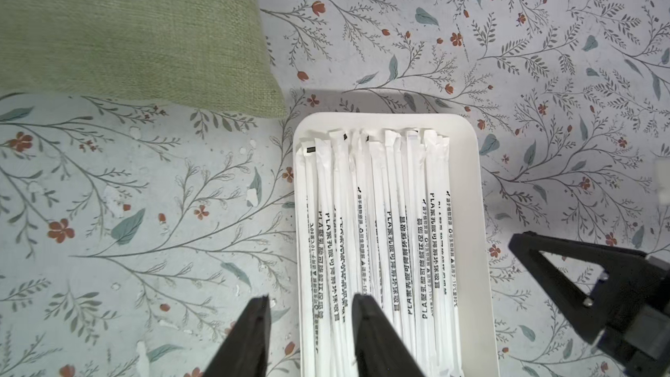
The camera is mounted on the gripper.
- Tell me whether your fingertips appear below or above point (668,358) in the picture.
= above
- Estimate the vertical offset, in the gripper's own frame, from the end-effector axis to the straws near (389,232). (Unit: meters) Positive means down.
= 0.090
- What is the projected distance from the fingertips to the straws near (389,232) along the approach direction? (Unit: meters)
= 0.140
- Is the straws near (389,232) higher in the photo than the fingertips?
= yes
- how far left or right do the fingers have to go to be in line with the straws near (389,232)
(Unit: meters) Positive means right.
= 0.068
